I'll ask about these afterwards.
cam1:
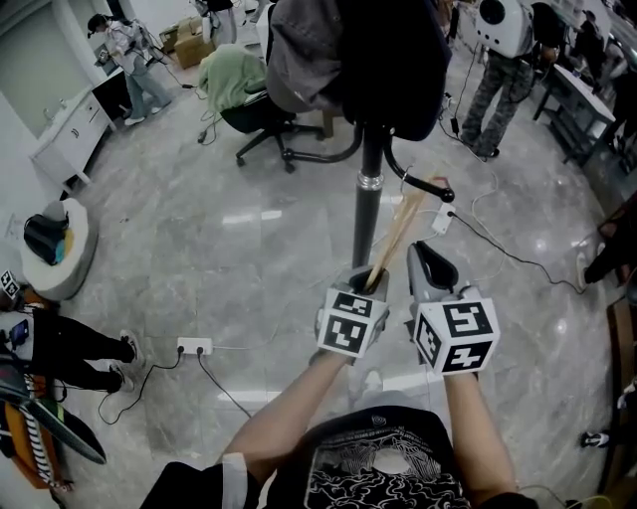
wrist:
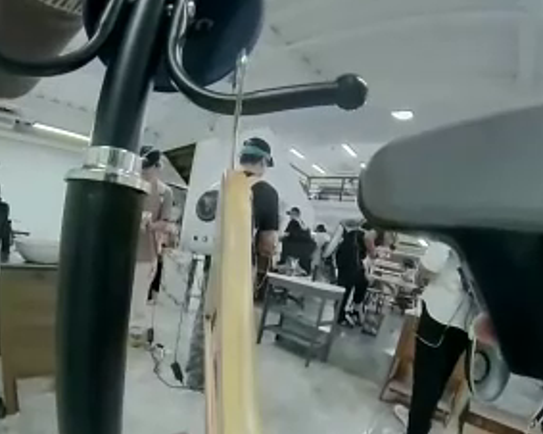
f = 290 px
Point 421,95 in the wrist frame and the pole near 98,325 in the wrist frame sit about 12 feet from each other.
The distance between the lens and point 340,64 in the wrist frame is 10 feet.
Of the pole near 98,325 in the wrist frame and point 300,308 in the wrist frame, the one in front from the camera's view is the pole near 98,325 in the wrist frame.
